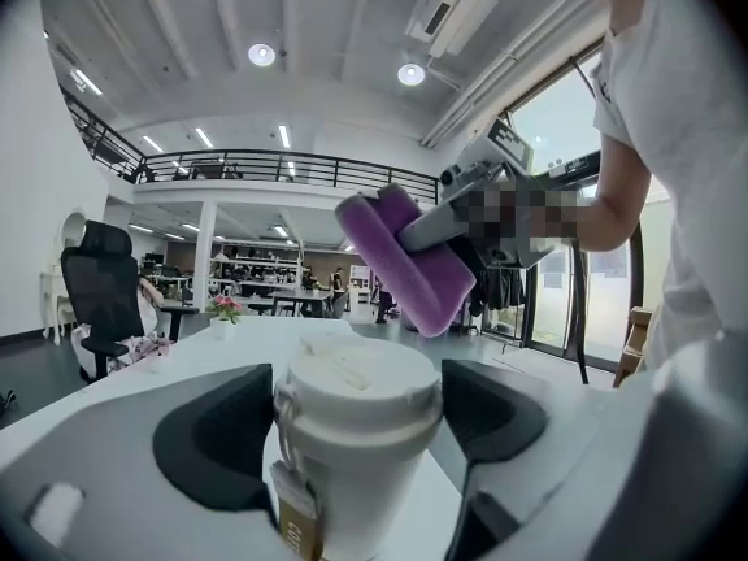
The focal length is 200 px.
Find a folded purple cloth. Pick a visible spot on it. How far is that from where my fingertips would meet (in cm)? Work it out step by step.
Where the fingertips would meet: at (373, 361), depth: about 11.0 cm
Folded purple cloth: at (407, 256), depth: about 15.2 cm
Forward = object depth - fingertip depth = 15.2 - 11.0 = 4.2 cm
Right of the fingertips: about 2.9 cm
Down from the fingertips: about -6.6 cm
Straight-line distance = sqrt(forward^2 + right^2 + down^2) = sqrt(4.2^2 + 2.9^2 + (-6.6)^2) = 8.3 cm
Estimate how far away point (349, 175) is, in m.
4.329
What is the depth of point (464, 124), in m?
3.759
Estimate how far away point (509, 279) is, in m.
2.665
